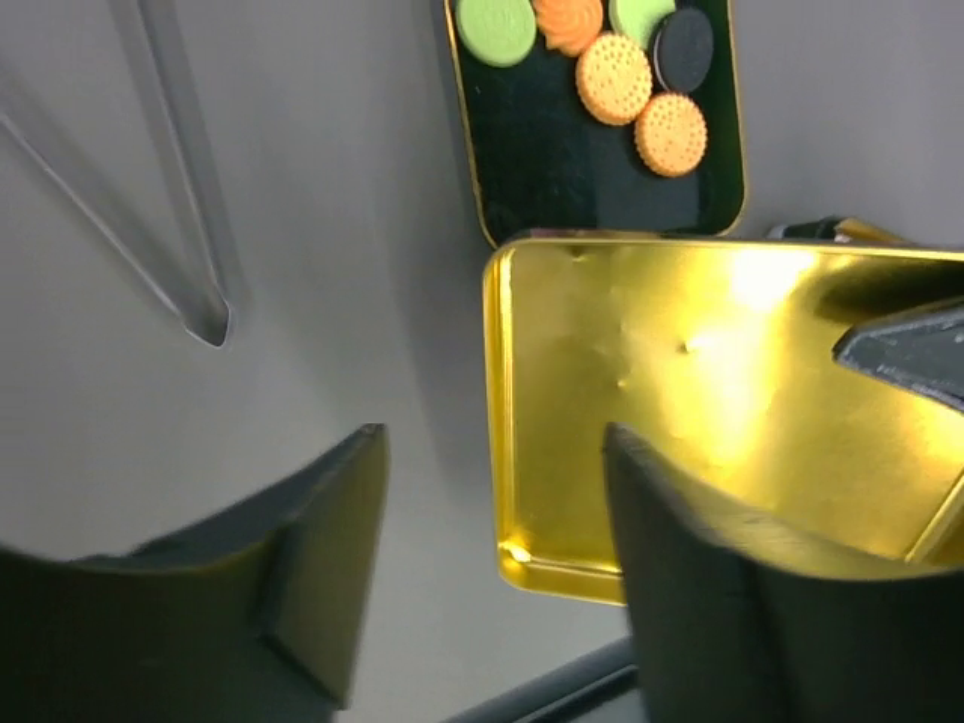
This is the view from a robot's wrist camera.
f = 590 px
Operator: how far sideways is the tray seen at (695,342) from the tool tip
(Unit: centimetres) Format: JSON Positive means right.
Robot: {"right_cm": 6.1}
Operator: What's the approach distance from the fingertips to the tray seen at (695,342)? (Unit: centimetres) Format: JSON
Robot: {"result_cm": 3.8}
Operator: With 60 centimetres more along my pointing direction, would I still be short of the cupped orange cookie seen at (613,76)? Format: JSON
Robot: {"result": false}
